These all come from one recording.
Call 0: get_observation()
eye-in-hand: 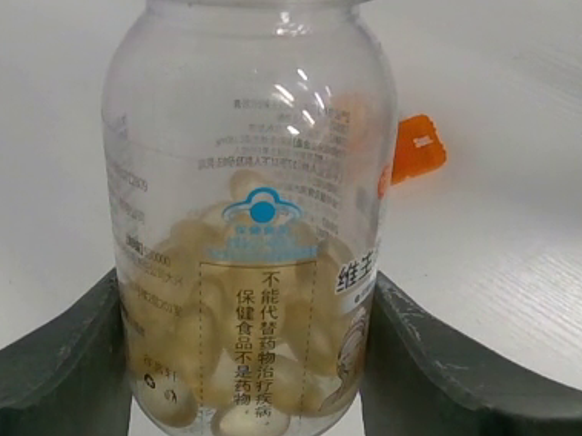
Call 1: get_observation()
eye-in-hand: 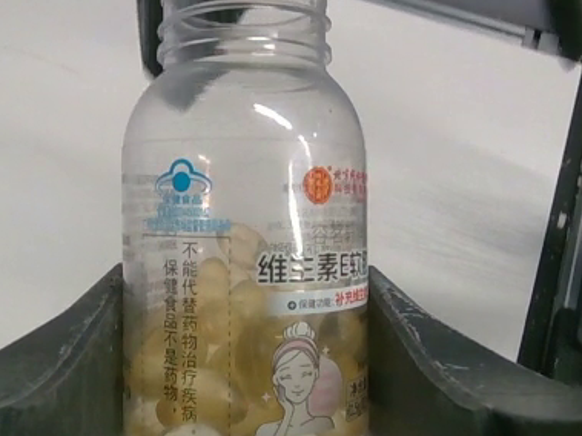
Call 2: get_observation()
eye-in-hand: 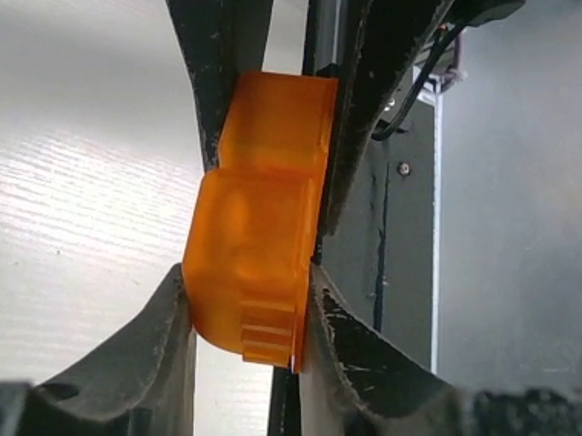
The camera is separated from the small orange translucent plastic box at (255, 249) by 4.6 inches.
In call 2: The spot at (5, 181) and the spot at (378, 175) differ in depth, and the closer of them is the spot at (5, 181).
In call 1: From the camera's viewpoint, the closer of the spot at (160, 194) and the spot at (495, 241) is the spot at (160, 194).
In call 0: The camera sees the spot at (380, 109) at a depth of 4.1 inches.
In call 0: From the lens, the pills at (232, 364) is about 4.1 inches away.
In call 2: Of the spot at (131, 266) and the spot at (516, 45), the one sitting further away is the spot at (516, 45).
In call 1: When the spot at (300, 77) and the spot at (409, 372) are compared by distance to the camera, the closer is the spot at (409, 372).
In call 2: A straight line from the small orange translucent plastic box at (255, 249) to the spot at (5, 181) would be 8.7 inches long.
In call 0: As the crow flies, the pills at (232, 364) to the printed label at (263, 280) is 0.7 inches.
